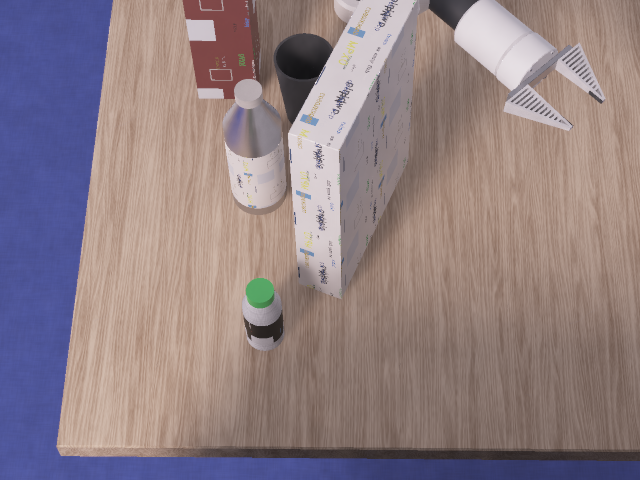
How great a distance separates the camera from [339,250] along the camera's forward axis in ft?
4.611

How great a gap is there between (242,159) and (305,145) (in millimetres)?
215

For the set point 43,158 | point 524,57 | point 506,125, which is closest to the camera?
point 524,57

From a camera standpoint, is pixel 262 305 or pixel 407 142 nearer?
pixel 262 305

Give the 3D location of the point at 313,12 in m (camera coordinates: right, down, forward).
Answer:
(-0.008, -0.295, 1.716)

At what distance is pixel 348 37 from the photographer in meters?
1.313

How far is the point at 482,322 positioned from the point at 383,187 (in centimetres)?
18.9

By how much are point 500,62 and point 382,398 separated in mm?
382

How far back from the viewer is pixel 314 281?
149.1 cm

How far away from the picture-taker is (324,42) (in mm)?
1553

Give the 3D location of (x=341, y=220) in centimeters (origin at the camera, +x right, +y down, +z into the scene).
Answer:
(2.2, -2.0, 135.8)

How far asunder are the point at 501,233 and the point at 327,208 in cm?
28.5

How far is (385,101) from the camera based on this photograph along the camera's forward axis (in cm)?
136.0

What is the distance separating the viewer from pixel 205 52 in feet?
5.150

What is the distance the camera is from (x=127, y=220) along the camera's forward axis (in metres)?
1.560

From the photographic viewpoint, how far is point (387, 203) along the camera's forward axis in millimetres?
1563

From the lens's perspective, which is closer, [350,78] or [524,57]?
[350,78]
